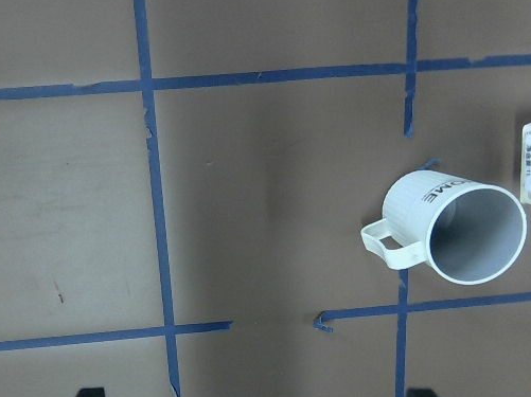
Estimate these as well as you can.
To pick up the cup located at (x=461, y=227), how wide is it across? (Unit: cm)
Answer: 8.2 cm
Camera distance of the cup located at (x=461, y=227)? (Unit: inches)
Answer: 18.0 in
